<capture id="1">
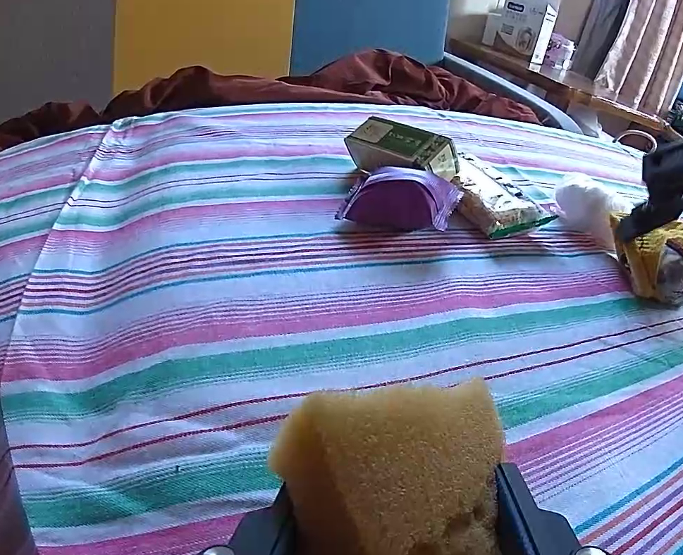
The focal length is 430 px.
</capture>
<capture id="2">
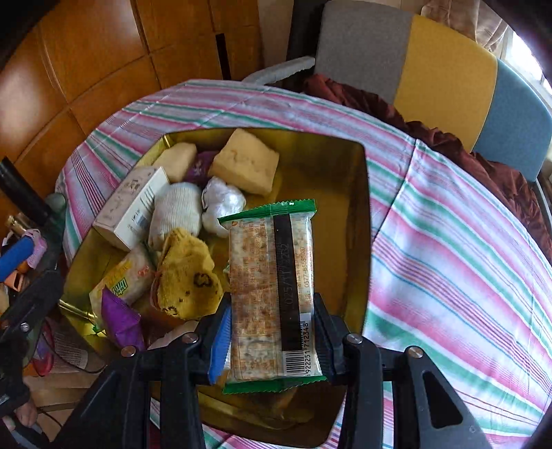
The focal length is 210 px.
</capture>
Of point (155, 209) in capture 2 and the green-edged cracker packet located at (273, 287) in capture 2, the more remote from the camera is point (155, 209) in capture 2.
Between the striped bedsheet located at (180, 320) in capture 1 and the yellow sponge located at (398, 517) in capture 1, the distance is 124 mm.
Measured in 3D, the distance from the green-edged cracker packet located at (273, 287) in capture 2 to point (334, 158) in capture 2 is 188 mm.
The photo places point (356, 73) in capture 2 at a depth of 613 mm.
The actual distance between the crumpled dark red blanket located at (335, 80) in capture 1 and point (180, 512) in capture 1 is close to 575 mm.
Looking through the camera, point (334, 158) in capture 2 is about 229 mm away.
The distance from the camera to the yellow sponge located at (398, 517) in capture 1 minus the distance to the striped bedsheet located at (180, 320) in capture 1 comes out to -89 mm.
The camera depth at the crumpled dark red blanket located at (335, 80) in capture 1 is 566 mm.
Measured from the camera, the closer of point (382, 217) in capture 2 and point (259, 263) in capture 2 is point (259, 263) in capture 2.
